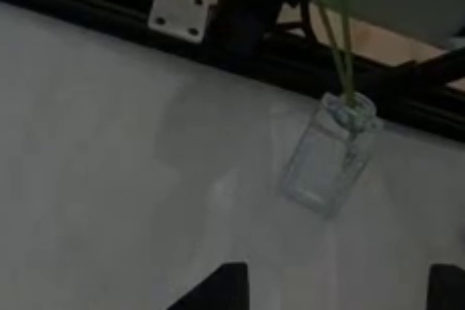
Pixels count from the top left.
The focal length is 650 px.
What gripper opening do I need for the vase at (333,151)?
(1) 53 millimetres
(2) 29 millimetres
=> (1)
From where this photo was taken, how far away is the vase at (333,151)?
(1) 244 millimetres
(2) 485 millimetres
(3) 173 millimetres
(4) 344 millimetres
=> (2)
